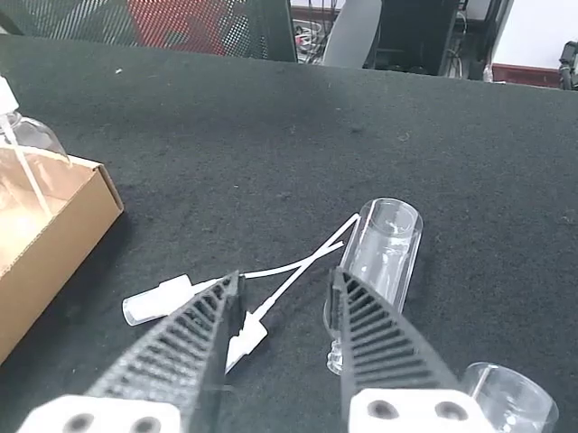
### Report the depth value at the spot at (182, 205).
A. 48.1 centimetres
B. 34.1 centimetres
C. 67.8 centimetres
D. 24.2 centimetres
B

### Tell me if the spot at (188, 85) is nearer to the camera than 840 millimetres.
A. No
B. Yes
B

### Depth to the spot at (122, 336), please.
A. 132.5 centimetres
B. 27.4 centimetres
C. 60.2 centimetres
B

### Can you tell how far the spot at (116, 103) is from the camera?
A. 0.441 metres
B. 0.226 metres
A

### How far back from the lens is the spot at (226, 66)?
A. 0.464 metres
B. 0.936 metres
A

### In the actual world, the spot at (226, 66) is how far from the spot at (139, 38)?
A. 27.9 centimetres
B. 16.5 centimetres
A

